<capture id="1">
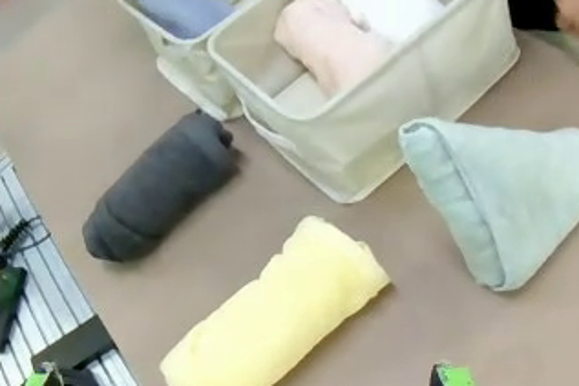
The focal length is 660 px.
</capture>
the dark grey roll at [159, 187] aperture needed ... 90 millimetres
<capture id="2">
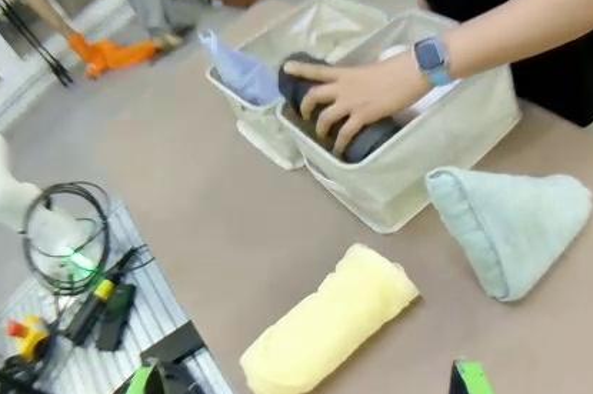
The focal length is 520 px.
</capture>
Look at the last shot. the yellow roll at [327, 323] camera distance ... 583 millimetres
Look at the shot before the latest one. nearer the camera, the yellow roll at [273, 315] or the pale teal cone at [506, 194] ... the pale teal cone
